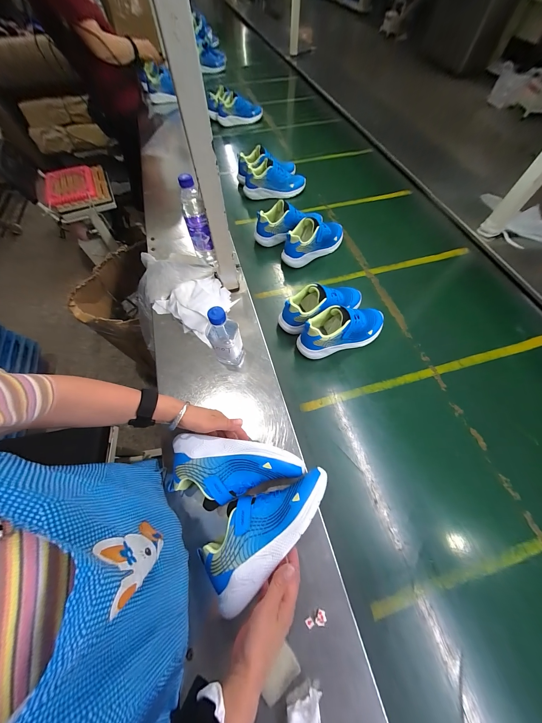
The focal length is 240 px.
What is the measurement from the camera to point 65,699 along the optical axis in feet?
0.494

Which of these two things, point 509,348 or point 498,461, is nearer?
point 498,461

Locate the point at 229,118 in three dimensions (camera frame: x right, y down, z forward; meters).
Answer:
(-0.198, -1.152, 1.120)

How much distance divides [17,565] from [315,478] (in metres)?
0.340

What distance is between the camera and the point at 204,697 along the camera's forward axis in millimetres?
245

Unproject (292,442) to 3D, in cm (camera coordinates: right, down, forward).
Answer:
(4.2, 16.4, 47.7)

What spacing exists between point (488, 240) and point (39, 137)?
2323 millimetres

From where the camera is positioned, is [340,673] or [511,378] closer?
[340,673]

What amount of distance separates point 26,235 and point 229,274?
80.51 inches

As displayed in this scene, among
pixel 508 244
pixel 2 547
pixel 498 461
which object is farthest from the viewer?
pixel 508 244

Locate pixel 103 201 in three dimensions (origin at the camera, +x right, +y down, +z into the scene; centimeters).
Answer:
(-87.4, -83.4, 123.3)

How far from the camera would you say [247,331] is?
0.604 m

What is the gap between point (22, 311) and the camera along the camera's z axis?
1.510 metres

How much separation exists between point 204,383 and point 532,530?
68.5 cm

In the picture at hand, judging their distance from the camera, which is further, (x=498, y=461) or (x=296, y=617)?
(x=498, y=461)

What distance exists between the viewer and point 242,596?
31.9 centimetres

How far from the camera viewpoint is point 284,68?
1.404 m

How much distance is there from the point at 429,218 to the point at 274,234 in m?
0.638

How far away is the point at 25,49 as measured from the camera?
117.7 cm

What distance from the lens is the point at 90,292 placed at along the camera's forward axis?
949 mm

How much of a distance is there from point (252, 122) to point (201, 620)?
5.831 feet

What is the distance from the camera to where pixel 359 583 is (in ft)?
1.332

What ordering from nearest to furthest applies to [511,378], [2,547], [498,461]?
[2,547]
[498,461]
[511,378]
